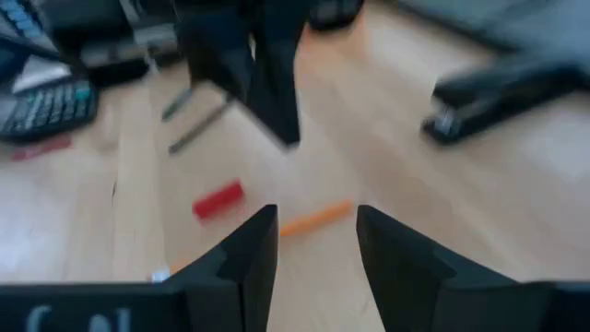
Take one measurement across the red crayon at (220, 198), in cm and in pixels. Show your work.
True size ≈ 4.9 cm
Edge pixels: (193, 213), (241, 188)
Size in pixels = √((241 - 193)² + (213 - 188)²) = 54 px
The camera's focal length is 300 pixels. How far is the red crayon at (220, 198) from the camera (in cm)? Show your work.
Depth = focal length × true size / size in pixels = 300 × 4.9 / 54 = 27.2 cm
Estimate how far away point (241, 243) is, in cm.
7.3
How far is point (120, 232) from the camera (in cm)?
29.1
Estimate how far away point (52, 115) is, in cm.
43.5
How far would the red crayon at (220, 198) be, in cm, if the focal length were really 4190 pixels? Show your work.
Depth = focal length × true size / size in pixels = 4190 × 4.9 / 54 = 380.2 cm
